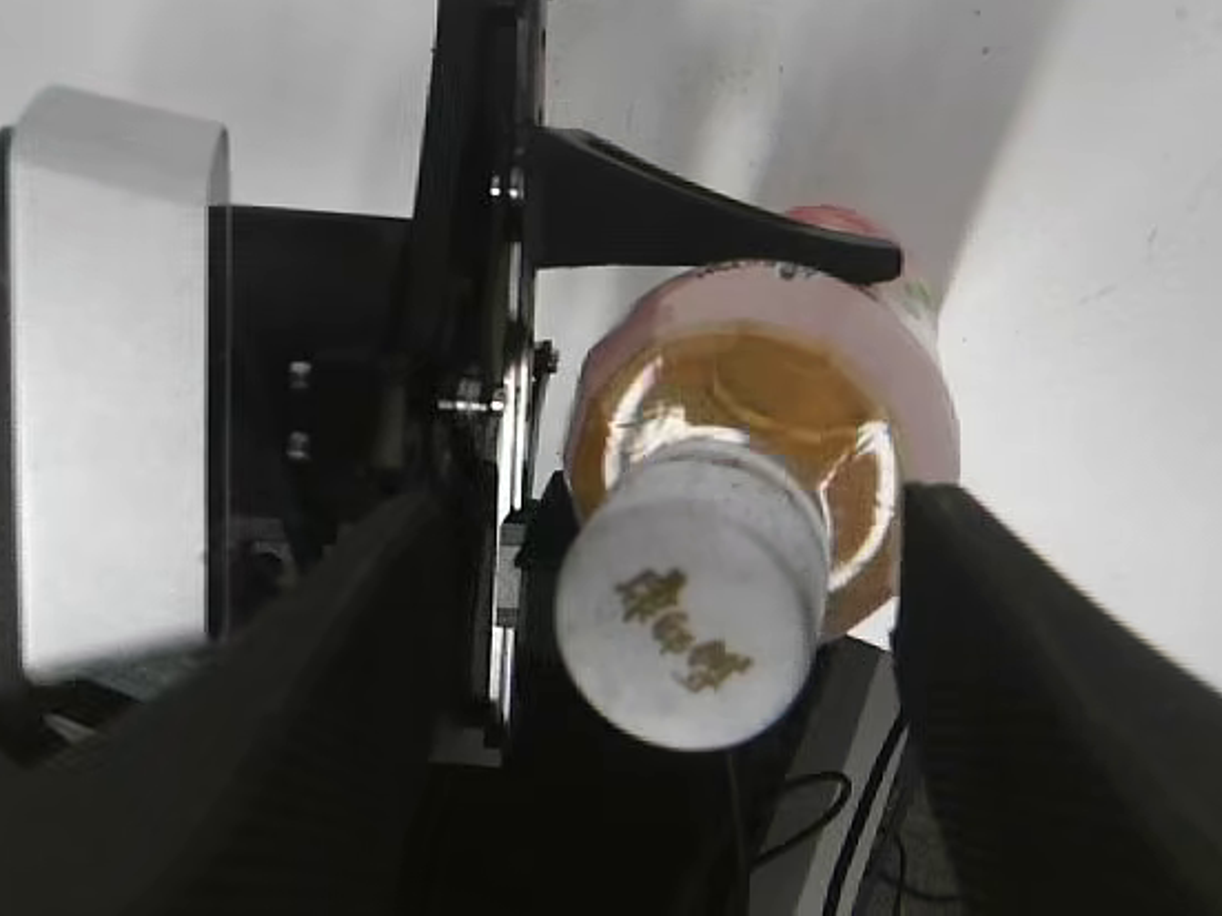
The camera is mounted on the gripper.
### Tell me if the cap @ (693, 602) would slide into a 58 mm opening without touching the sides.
Yes

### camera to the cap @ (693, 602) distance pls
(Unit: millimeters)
111 mm

